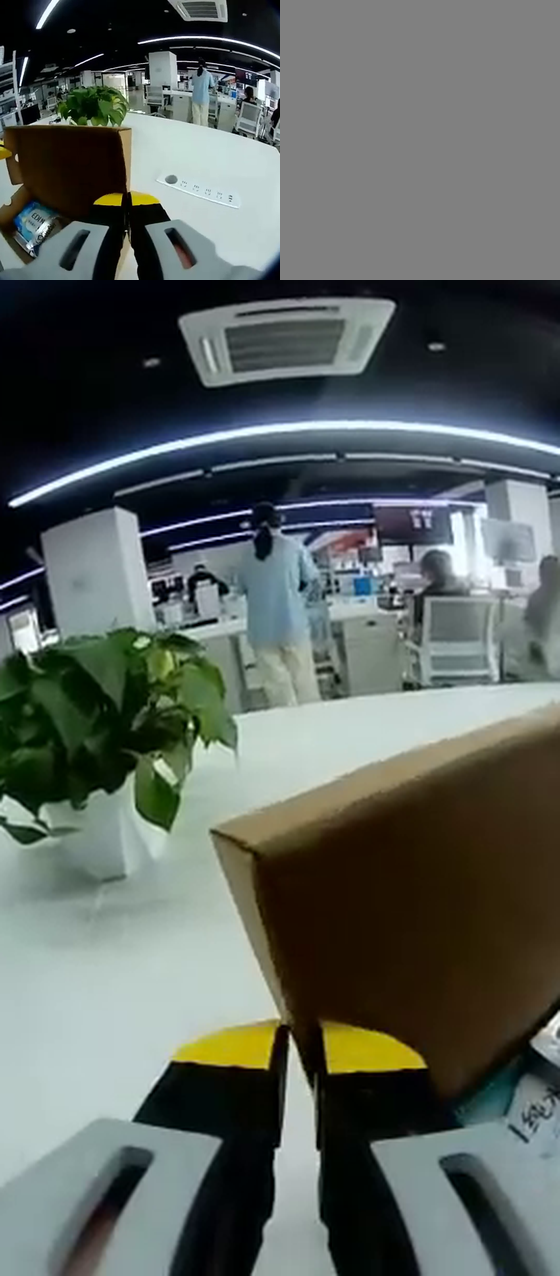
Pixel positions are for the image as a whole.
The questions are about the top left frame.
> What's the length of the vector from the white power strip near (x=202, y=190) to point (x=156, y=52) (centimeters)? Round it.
563 centimeters
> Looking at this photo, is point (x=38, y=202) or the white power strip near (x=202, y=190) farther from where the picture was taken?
the white power strip near (x=202, y=190)
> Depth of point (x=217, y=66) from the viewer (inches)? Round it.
163 inches
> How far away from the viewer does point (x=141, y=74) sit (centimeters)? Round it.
525 centimeters
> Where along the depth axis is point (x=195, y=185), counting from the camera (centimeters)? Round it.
34 centimeters
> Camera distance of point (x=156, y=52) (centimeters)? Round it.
432 centimeters
